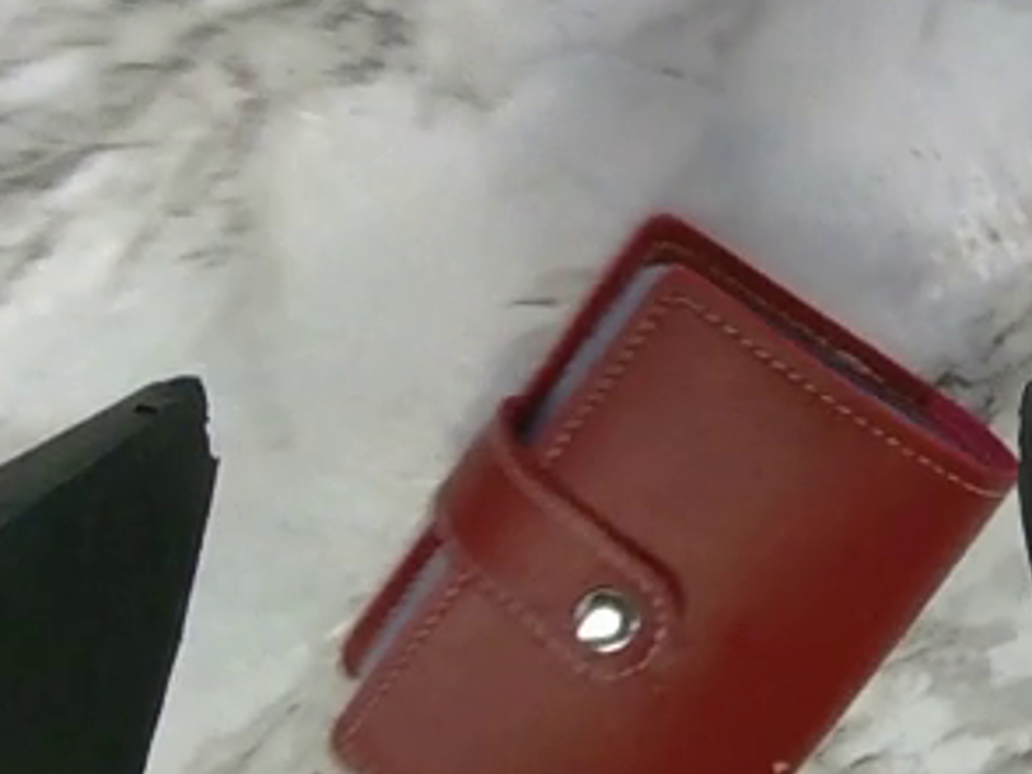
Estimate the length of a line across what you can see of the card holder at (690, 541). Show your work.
Real size ≈ 7.5 cm
Edges: (469, 453), (837, 721)
Apparent size = √((837 − 469)² + (721 − 453)²) = 455 px
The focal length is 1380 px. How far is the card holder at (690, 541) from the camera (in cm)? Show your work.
Depth = focal length × real size / apparent size = 1380 × 7.5 / 455 = 22.7 cm
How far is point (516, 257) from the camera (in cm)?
23.3
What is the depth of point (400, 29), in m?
0.224
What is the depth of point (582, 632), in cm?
21.3
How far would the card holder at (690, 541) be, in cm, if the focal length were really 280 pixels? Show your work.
Depth = focal length × real size / apparent size = 280 × 7.5 / 455 = 4.6 cm
